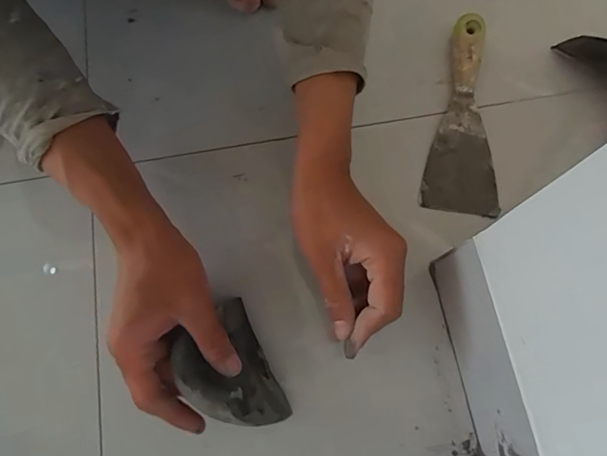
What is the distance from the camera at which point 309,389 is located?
36.2 cm

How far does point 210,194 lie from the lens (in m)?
0.40

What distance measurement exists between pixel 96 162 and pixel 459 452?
1.157ft

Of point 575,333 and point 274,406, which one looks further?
point 274,406

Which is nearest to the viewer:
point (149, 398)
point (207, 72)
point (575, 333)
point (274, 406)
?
point (575, 333)

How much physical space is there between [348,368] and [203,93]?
323 mm

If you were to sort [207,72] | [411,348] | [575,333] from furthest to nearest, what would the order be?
[207,72], [411,348], [575,333]

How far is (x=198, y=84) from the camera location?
0.47 metres

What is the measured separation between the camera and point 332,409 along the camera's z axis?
35.7cm

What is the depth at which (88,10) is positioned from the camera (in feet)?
1.52

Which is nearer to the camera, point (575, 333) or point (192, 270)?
point (575, 333)

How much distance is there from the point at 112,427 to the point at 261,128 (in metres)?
0.33

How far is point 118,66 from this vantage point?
0.44 metres

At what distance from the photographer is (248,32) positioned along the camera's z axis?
0.49 meters

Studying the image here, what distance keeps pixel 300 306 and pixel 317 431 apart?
0.336 feet

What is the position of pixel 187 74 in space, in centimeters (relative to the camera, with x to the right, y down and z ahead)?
(-12.5, -16.6, 46.6)

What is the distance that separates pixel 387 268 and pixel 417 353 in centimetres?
10.2

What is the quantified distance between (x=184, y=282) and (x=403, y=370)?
0.641 ft

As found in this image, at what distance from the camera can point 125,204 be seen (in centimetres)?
30.6

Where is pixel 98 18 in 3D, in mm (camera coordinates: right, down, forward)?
(-220, -224, 461)

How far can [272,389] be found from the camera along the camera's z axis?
1.105 feet

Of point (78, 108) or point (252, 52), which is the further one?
point (252, 52)

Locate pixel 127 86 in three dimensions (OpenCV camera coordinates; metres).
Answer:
(-0.179, -0.144, 0.439)
